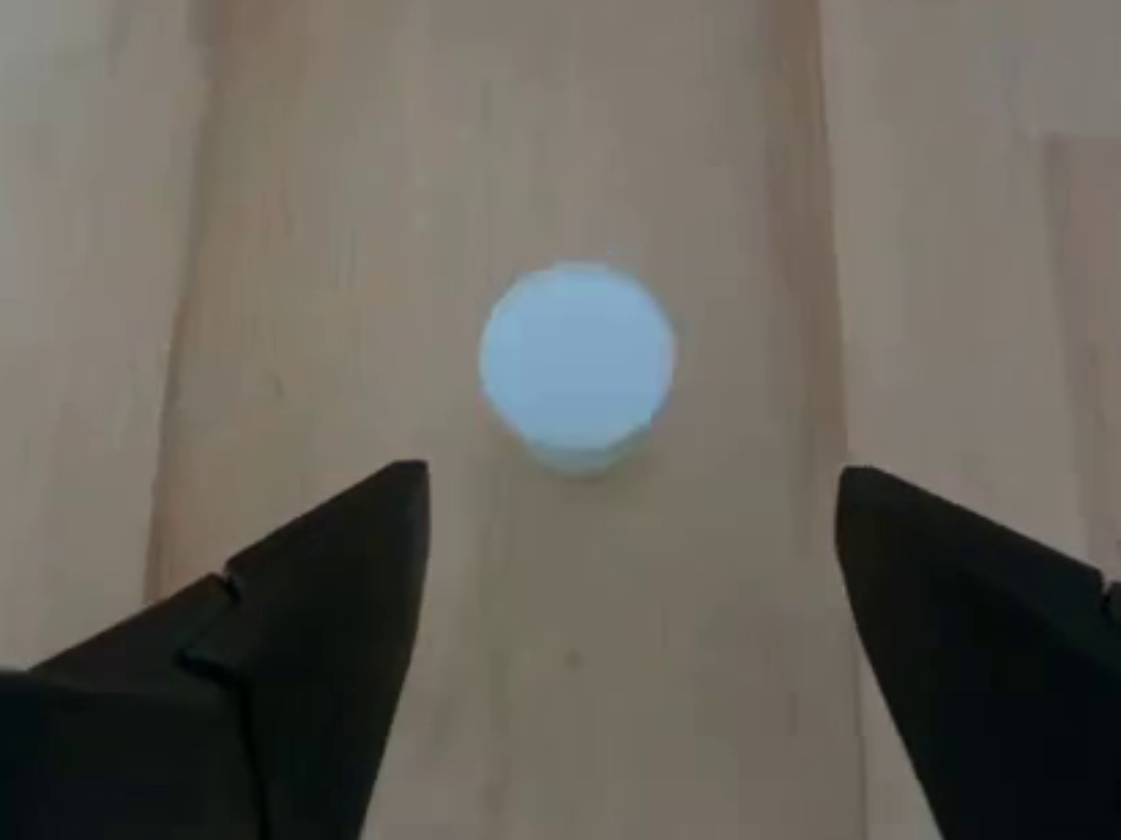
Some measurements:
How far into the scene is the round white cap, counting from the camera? approx. 4.6 inches
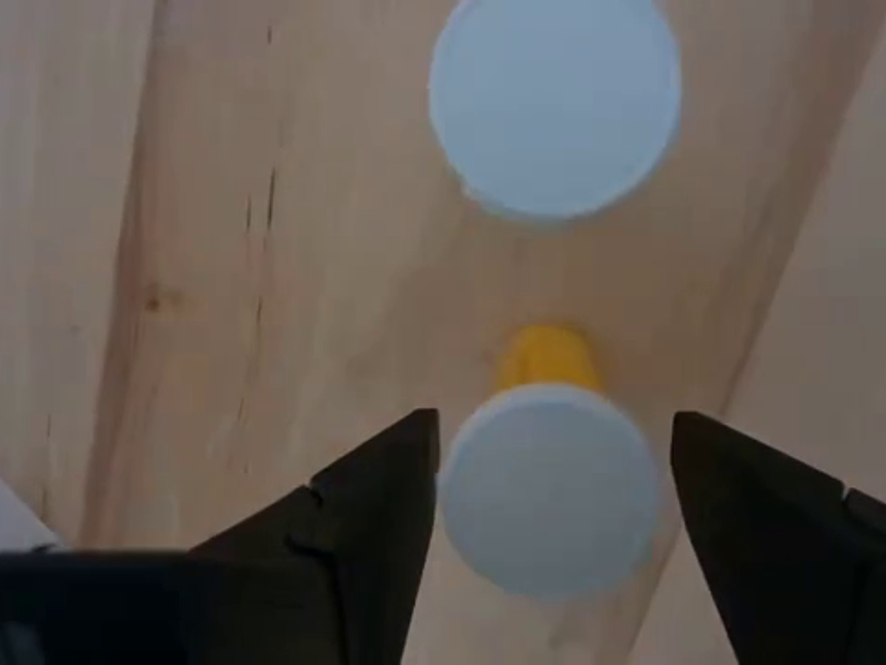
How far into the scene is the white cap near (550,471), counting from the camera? approx. 3.0 inches
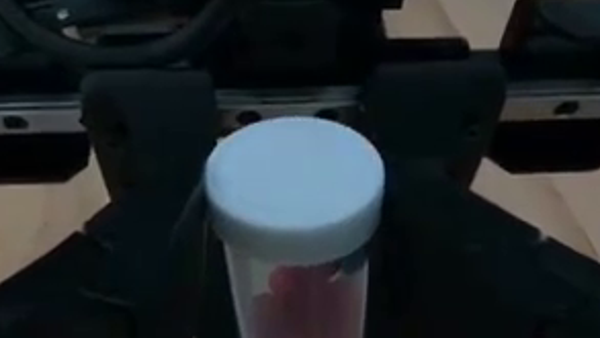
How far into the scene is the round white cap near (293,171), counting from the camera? approx. 3.7 inches
